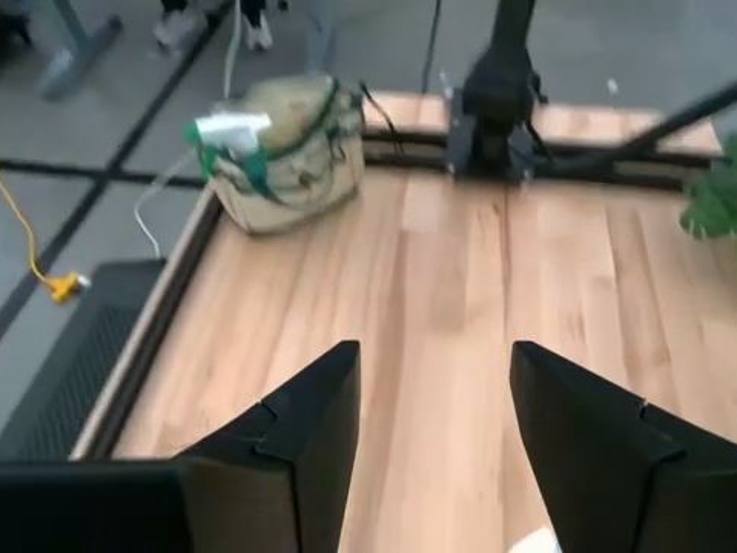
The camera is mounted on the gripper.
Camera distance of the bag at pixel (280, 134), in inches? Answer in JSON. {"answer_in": 22.9}
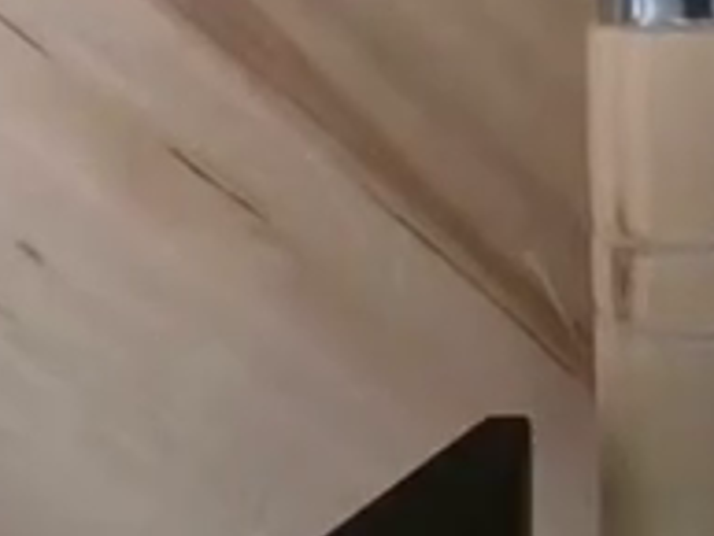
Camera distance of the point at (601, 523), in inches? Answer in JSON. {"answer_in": 4.1}
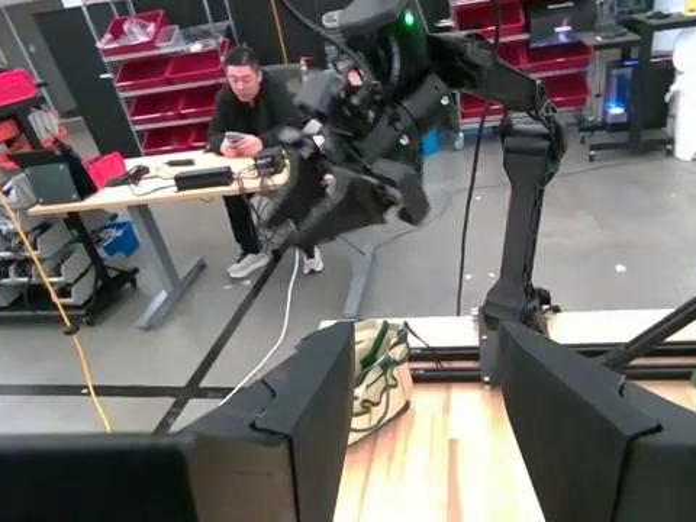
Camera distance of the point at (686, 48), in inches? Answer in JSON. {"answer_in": 122.3}
